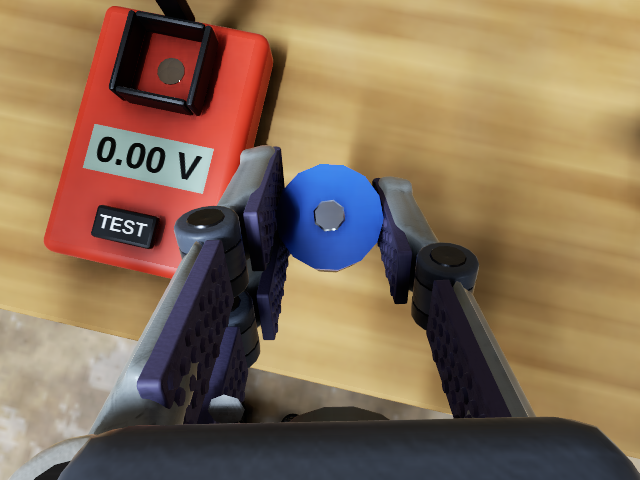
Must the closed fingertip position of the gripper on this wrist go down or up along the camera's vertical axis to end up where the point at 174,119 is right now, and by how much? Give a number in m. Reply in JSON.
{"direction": "up", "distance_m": 0.064}

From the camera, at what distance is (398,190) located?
0.431ft

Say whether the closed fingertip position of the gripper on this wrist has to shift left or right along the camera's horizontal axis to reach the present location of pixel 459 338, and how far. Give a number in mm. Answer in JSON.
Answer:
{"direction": "right", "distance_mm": 24}

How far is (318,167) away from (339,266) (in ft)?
0.102

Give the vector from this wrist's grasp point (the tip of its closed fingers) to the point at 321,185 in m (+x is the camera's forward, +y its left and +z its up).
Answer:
(-0.010, 0.003, 0.012)

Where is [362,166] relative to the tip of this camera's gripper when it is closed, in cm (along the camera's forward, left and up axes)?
(11.8, -2.4, 4.2)

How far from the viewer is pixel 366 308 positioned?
24.4 centimetres

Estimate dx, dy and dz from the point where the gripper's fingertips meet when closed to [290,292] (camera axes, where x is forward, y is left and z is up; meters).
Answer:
(0.113, 0.021, -0.037)

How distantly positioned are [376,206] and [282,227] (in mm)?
29

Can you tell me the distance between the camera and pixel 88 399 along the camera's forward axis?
3.711 ft

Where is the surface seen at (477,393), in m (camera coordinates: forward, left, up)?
(0.068, -0.027, -0.026)

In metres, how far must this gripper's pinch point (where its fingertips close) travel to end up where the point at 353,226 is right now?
0.013

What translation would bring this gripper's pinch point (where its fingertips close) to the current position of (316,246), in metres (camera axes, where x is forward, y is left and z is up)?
(-0.012, 0.004, -0.006)

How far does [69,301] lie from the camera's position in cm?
24.9

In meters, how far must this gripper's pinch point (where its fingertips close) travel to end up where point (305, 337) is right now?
0.128

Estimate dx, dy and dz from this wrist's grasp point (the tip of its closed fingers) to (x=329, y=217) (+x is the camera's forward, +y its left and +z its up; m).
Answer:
(-0.013, 0.000, 0.002)

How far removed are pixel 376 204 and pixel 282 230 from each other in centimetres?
3.0

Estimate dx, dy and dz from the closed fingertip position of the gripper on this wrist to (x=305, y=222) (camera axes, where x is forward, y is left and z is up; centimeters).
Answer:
(-1.1, 0.8, 0.1)

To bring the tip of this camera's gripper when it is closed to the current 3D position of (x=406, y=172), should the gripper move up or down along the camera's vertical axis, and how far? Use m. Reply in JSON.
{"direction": "up", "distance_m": 0.038}

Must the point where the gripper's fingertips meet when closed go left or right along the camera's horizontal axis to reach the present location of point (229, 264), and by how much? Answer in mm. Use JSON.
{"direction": "left", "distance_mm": 24}
